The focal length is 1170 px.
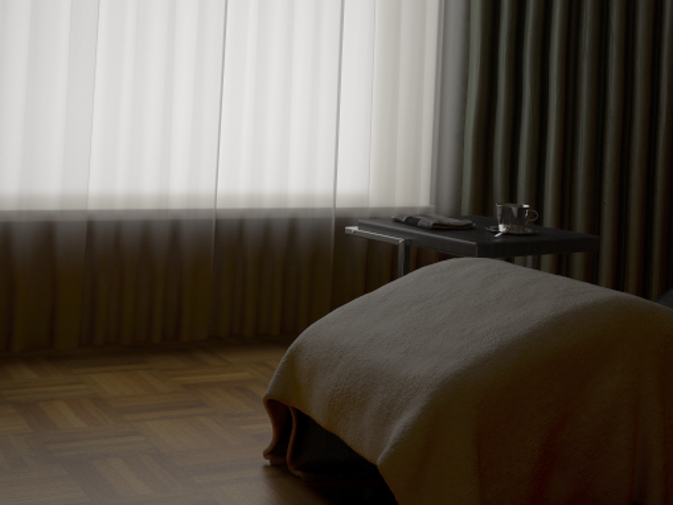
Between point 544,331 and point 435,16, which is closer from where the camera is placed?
point 544,331

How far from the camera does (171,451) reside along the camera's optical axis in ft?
9.76

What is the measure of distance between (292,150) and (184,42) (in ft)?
1.82

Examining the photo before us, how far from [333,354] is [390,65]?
186 centimetres

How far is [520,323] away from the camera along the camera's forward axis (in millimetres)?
2437

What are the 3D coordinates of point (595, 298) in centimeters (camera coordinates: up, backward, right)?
(-9, -250, 54)

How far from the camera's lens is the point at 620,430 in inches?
96.9

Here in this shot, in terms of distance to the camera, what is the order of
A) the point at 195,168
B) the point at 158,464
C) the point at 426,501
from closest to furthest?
1. the point at 426,501
2. the point at 158,464
3. the point at 195,168

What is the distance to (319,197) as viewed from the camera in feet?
13.7

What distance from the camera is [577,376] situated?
242 cm

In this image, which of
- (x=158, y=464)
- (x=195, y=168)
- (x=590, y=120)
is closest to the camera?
(x=158, y=464)

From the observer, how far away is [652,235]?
4244 millimetres

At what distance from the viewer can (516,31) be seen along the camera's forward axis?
4.25 meters

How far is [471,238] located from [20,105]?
1.49m

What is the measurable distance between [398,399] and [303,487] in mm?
510

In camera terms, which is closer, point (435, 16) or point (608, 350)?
point (608, 350)

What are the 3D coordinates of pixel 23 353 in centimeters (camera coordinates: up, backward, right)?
(-33, -387, -103)

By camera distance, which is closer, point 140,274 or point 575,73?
point 140,274

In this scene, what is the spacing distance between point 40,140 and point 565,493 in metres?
2.04

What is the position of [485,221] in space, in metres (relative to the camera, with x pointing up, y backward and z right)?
(0.10, -3.70, 0.47)

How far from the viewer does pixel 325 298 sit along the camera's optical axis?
4231mm

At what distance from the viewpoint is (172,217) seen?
156 inches

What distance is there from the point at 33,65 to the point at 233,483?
1555mm
